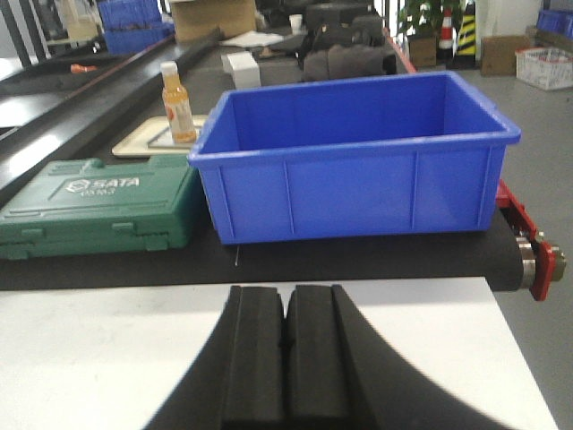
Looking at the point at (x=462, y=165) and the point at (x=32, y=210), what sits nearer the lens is the point at (x=462, y=165).
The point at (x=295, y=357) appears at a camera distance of 3.5 in.
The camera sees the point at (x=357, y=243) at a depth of 28.6 in.
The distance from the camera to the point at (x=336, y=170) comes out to 26.1 in.
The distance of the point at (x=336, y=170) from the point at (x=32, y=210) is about 20.9 in.
